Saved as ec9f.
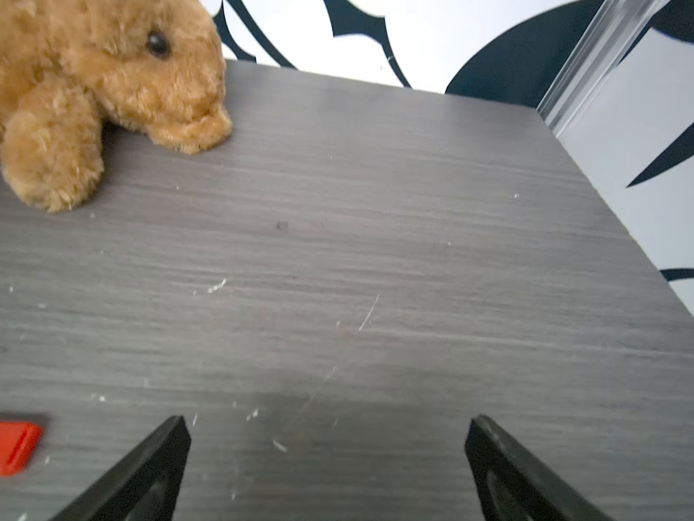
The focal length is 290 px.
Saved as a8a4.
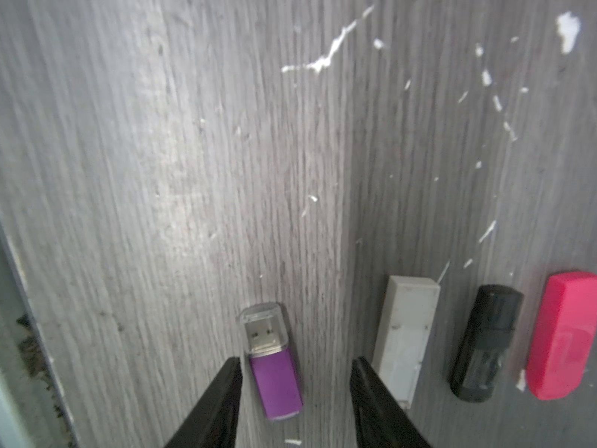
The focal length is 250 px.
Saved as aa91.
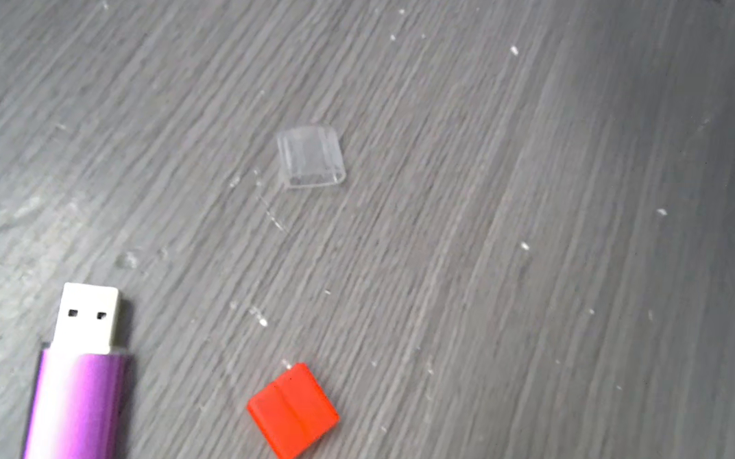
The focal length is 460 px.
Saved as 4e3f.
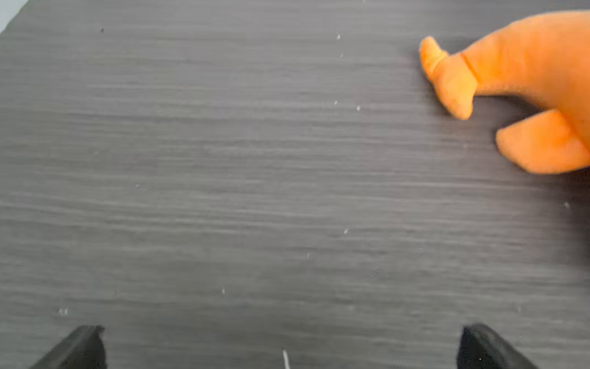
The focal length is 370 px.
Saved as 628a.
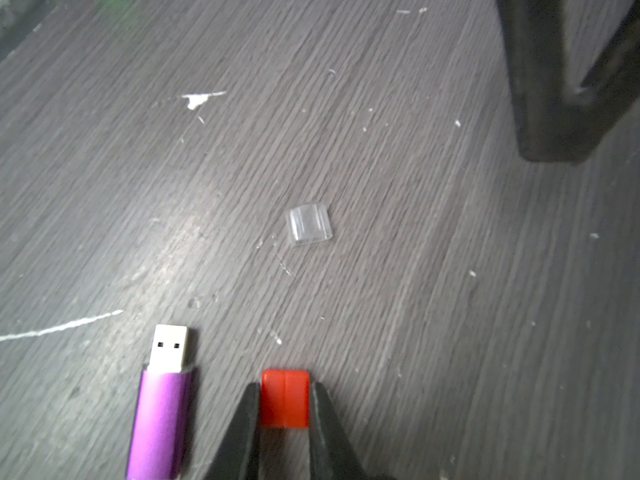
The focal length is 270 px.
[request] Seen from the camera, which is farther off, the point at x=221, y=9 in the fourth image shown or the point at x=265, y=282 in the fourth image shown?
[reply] The point at x=221, y=9 in the fourth image shown
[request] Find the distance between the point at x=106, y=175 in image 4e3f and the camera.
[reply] 20.8 cm
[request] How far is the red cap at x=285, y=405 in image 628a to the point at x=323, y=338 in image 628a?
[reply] 2.6 cm
